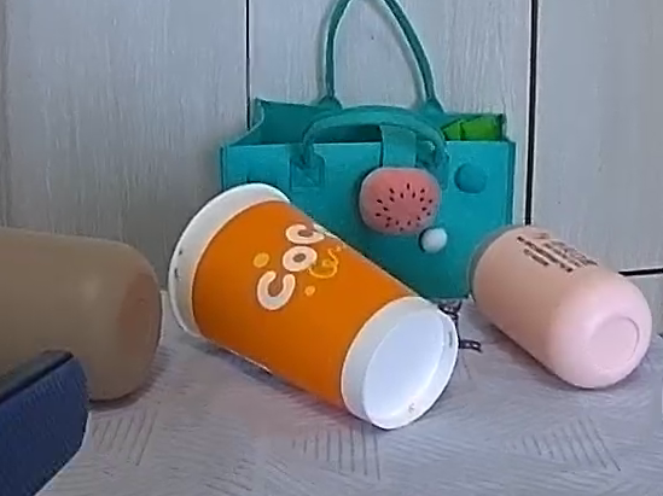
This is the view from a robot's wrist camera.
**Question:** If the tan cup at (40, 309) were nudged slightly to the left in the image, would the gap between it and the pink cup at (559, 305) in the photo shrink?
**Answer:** no

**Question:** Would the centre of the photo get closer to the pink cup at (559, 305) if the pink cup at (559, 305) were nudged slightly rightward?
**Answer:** no

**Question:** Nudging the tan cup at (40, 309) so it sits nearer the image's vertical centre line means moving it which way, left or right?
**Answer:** right

